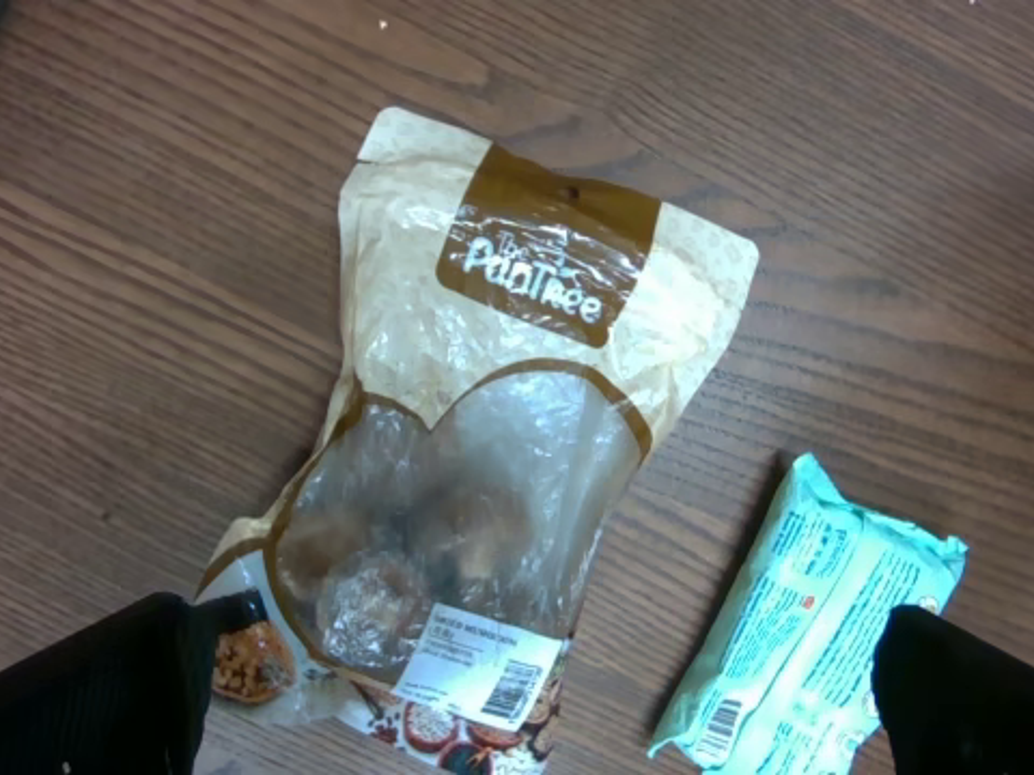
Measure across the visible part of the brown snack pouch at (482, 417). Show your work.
True size ≈ 20.9 cm
Edges: (371, 732), (568, 176)
Apparent size = √((568 - 371)² + (732 - 176)²) = 590 px
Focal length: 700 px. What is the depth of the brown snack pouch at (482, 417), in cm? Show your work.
Depth = focal length × true size / apparent size = 700 × 20.9 / 590 = 24.8 cm
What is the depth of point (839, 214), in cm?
28.2
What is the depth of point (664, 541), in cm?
27.8
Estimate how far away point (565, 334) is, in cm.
25.6
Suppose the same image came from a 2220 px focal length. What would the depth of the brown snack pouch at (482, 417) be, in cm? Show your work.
Depth = focal length × true size / apparent size = 2220 × 20.9 / 590 = 78.6 cm
